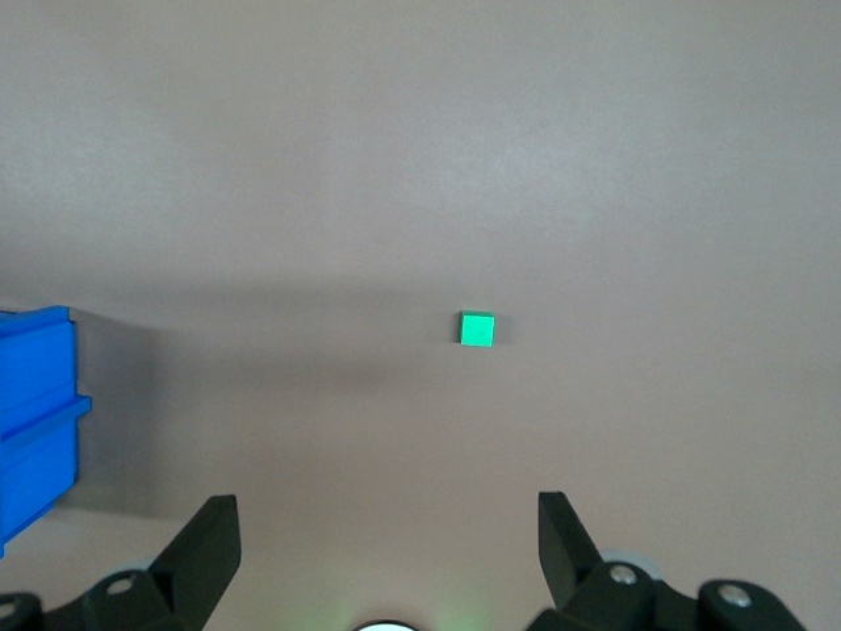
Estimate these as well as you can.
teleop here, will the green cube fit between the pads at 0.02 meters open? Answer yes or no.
no
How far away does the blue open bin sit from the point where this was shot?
~0.575 meters
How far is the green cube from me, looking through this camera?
~0.589 meters
